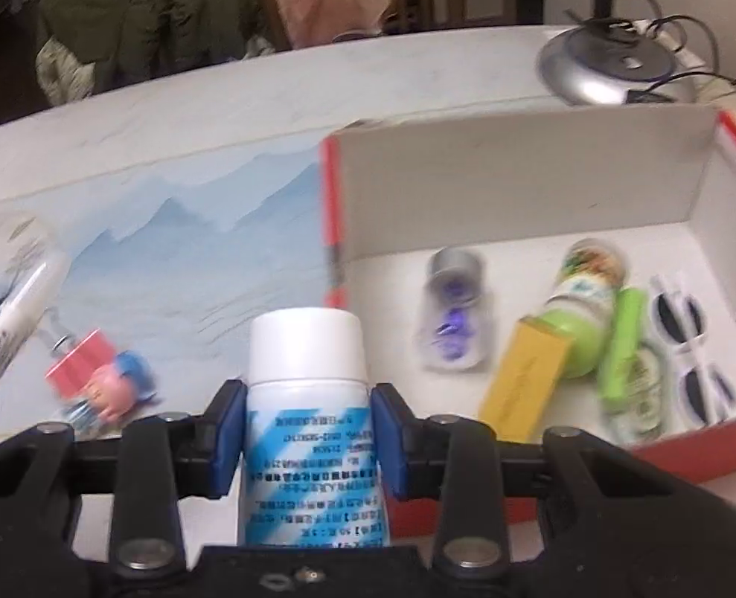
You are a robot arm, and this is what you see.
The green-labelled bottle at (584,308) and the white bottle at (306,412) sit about two hundred thirty millimetres from each other.
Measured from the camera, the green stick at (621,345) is two hundred ninety-eight millimetres away.
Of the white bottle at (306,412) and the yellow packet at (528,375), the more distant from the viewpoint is the yellow packet.
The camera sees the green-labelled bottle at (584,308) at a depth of three hundred five millimetres.
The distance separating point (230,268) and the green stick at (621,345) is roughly two hundred eighty-two millimetres.
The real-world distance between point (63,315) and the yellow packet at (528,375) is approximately three hundred fifty-one millimetres.
